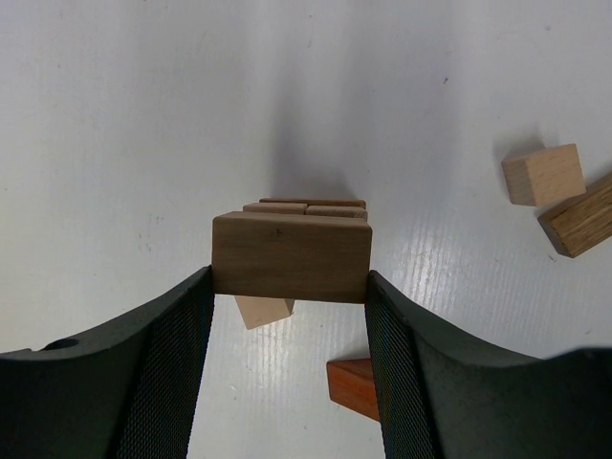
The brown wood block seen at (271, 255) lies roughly 0.6 inches from the fingertips.
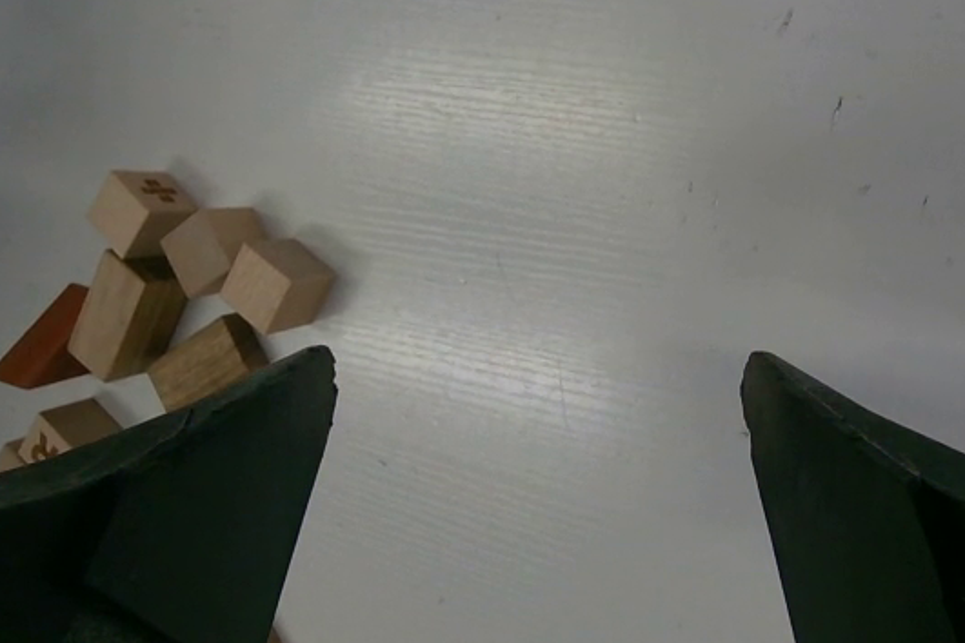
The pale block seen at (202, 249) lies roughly 8.9 inches from the fingertips.
